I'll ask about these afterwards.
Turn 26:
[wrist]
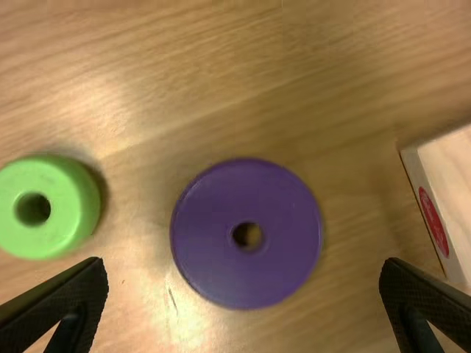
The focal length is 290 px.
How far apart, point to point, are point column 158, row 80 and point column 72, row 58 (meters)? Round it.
~0.05 meters
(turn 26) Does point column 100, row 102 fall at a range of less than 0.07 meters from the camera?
No.
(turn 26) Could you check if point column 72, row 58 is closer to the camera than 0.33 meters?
Yes.
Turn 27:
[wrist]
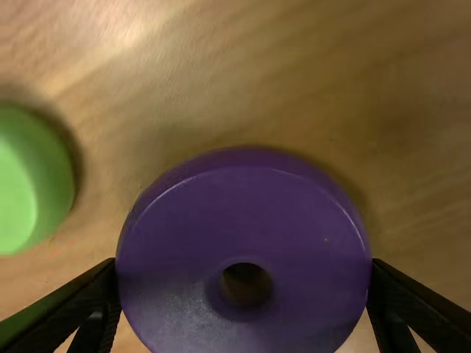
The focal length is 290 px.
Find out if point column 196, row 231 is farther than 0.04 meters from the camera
Yes.
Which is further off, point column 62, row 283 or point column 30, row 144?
It's point column 62, row 283.
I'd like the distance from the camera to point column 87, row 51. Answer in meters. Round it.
Point column 87, row 51 sits about 0.09 meters away.
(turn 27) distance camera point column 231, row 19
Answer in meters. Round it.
0.08 meters from the camera.
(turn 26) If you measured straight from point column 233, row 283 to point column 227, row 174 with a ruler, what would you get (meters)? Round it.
They're about 0.05 meters apart.
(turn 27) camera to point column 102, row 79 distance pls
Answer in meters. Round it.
Estimated at 0.09 meters.
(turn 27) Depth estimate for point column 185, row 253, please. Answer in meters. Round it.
0.08 meters from the camera.
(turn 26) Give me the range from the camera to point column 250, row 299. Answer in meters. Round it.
Point column 250, row 299 sits about 0.14 meters away.
